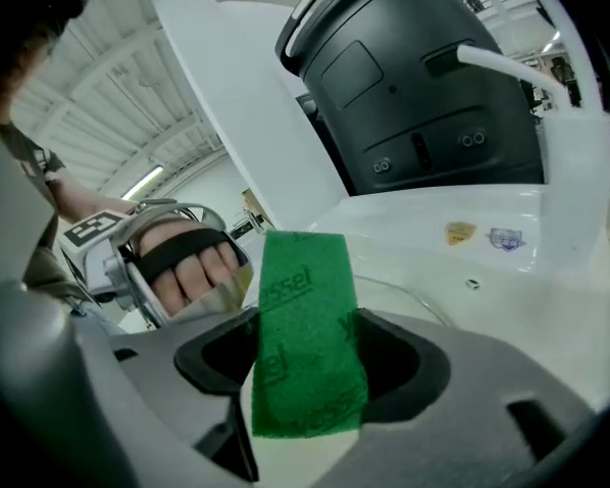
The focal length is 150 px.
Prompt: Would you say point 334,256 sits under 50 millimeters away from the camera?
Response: Nope

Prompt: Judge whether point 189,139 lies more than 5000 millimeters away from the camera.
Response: Nope

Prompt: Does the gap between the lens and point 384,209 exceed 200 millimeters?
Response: Yep

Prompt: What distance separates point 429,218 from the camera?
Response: Around 184 millimeters

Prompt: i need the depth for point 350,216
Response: Around 359 millimeters

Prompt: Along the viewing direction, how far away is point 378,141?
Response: Around 325 millimeters

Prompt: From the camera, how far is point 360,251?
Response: Around 294 millimeters

